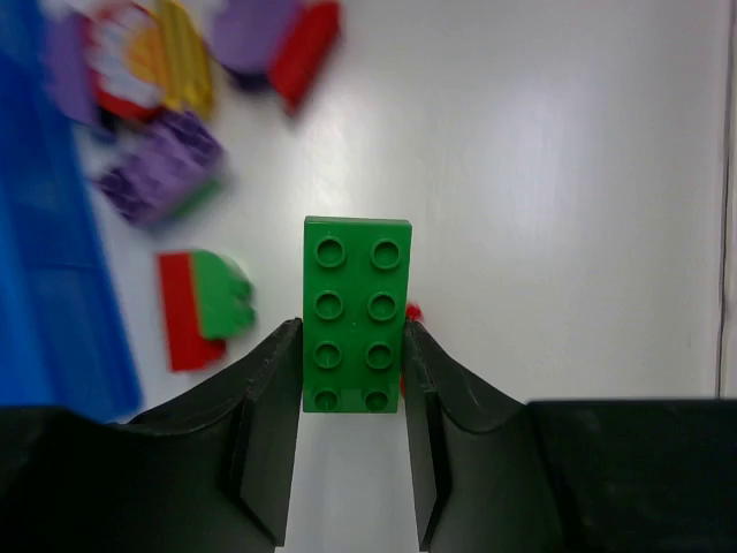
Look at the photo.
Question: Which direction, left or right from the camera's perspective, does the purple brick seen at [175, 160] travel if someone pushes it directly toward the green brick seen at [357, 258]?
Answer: right

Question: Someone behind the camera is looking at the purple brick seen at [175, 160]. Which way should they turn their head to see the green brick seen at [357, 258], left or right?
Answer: right

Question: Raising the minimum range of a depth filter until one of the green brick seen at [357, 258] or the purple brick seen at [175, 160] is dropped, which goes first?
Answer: the green brick

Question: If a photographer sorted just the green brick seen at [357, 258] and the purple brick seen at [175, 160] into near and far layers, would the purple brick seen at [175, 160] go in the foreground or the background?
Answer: the background

